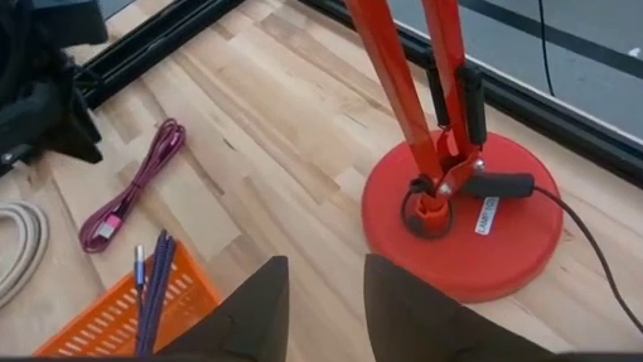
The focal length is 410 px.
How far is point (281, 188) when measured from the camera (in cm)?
39.3

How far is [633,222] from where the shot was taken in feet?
1.02

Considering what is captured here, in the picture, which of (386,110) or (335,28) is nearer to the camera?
(386,110)

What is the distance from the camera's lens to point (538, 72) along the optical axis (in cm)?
150.4

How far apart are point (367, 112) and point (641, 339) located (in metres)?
0.28

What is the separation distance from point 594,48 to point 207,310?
166.4cm

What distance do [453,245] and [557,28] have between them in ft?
5.33

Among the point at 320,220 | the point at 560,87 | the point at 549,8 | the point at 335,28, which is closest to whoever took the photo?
the point at 320,220

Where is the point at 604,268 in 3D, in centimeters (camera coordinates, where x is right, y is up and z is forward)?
(19.1, -5.9, 28.7)

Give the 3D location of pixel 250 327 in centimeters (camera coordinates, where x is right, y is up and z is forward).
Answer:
(-1.2, -2.4, 6.4)

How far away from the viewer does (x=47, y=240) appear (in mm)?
418

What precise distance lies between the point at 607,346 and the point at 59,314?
1.462 ft

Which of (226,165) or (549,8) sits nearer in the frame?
(226,165)

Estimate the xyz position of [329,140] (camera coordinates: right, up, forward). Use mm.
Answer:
(7, 40, 414)

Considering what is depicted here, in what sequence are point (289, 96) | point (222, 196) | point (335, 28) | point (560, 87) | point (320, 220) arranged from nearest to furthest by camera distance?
point (320, 220), point (222, 196), point (289, 96), point (335, 28), point (560, 87)

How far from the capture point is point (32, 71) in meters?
0.28

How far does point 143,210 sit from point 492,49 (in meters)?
1.54

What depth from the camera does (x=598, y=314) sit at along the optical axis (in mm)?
283

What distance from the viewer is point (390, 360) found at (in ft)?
0.28

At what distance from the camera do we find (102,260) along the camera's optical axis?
15.38 inches

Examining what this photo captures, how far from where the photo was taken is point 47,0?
29.1cm

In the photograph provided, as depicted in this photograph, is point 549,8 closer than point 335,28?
No

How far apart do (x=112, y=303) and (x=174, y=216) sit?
4.51 inches
